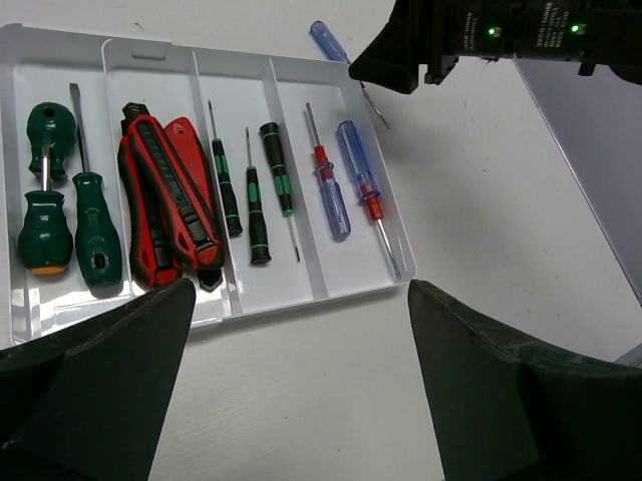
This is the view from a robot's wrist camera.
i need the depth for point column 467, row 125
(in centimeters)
It's about 56.1 cm away.

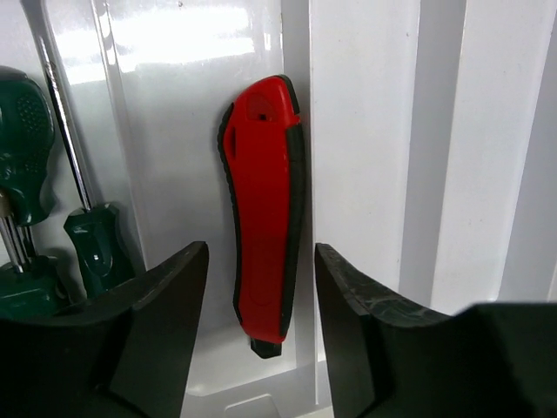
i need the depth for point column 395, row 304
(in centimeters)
It's about 8.1 cm away.

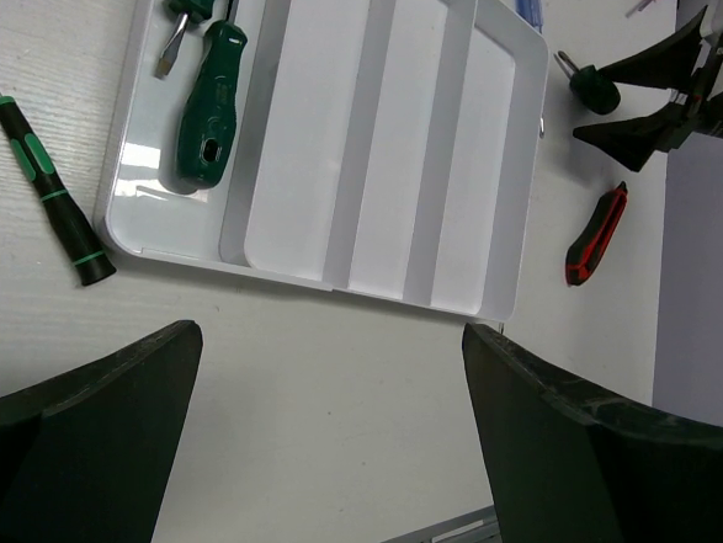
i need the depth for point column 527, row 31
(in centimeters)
It's about 44.1 cm away.

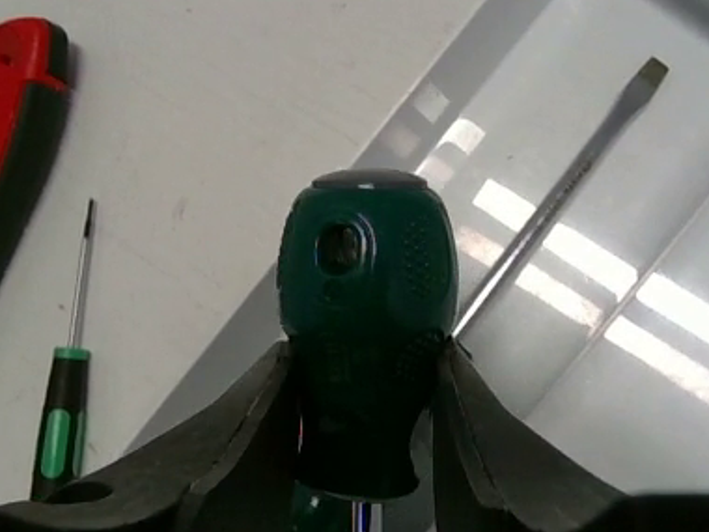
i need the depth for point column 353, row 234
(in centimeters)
It's about 12.6 cm away.

